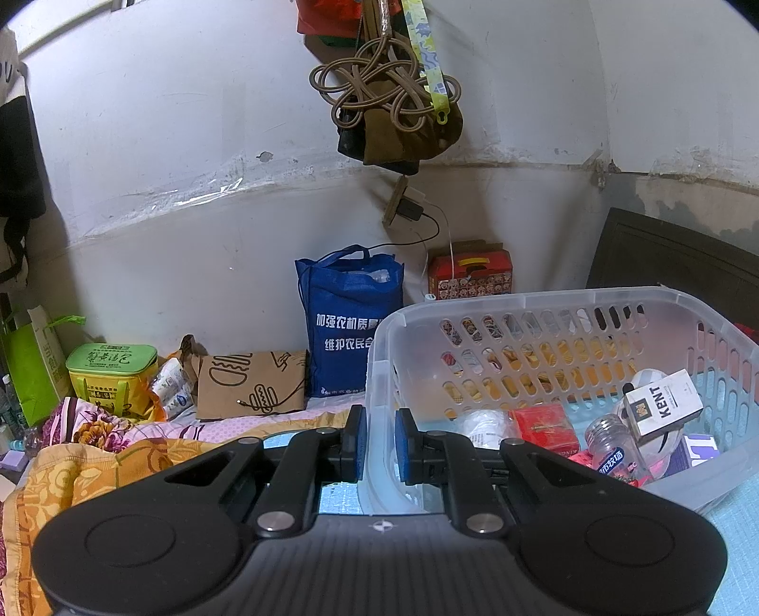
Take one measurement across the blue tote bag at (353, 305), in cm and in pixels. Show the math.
Actual span: about 36.9 cm
Edges: (347, 247), (362, 390)
Span in the image = sqrt((362 - 347)^2 + (390 - 247)^2) = 144 px
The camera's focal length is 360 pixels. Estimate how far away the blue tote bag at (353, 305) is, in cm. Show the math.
Distance = focal length * actual span / span in the image = 360 * 36.9 / 144 = 92.2 cm
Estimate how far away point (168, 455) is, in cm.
63.6
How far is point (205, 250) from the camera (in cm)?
81.9
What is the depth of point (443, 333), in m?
0.256
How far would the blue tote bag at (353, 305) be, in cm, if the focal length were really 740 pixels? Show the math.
Distance = focal length * actual span / span in the image = 740 * 36.9 / 144 = 189.6 cm
